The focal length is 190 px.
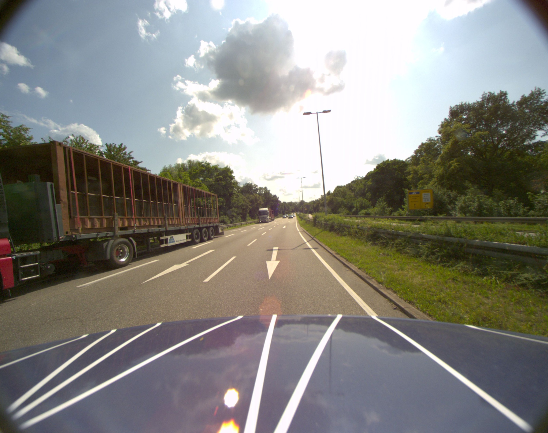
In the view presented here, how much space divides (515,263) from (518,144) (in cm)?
4472

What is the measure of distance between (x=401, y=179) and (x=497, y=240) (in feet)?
209

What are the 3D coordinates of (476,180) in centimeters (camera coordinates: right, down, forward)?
(2865, -551, 2744)

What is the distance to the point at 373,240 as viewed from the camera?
7859mm

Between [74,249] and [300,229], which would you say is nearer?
[74,249]

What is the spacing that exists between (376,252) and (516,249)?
355 cm

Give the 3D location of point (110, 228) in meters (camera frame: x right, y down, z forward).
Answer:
(-5.70, 0.35, 6.66)

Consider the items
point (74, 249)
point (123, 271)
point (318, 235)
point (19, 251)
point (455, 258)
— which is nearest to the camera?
point (455, 258)

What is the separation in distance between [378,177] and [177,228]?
62.6m

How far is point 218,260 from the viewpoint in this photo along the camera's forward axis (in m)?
7.78

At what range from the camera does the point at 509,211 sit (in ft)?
51.3

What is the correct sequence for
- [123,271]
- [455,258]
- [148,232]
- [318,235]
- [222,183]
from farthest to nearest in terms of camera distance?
[222,183] → [318,235] → [148,232] → [123,271] → [455,258]

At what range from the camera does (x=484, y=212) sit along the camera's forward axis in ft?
53.6

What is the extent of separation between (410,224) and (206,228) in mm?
20814

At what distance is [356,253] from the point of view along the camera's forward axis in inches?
274

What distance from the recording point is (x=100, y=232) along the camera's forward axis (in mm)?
6315

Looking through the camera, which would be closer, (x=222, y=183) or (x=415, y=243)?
(x=415, y=243)

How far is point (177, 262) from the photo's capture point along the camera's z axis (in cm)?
802

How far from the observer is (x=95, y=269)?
25.5ft

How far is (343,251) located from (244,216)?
164 feet

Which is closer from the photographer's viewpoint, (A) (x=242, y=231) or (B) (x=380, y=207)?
(A) (x=242, y=231)

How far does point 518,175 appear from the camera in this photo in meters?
22.2

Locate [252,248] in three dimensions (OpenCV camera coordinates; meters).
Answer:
(-1.19, 1.60, 10.40)
